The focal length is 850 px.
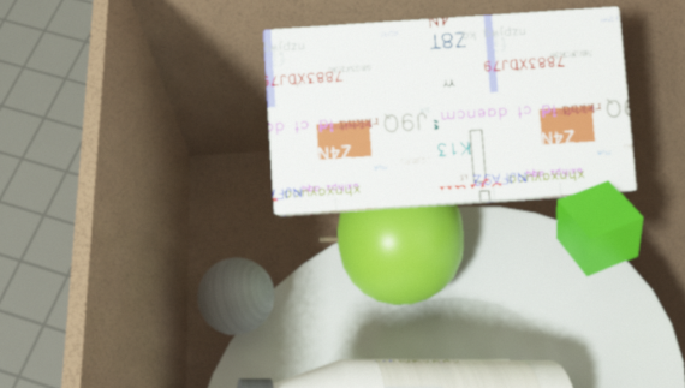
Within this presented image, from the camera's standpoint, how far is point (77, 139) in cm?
61.6

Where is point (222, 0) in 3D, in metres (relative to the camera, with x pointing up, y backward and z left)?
(0.103, -0.450, 0.063)

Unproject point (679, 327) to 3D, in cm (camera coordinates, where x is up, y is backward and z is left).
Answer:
(-7.4, -47.7, -18.7)

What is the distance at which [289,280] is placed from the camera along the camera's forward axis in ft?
1.686

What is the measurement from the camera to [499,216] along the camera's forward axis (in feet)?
1.612

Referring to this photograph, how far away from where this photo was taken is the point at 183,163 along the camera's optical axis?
575 mm

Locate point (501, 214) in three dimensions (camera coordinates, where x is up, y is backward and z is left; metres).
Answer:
(-0.012, -0.491, -0.091)

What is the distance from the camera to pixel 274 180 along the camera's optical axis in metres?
0.402

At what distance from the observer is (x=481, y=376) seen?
0.369 meters

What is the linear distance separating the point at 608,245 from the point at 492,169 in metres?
0.063

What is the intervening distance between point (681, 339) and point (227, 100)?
0.303m

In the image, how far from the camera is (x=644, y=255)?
20.56 inches

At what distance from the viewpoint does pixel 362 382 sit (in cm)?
35.5

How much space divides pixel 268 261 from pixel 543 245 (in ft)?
0.624

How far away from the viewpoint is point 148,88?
476 mm
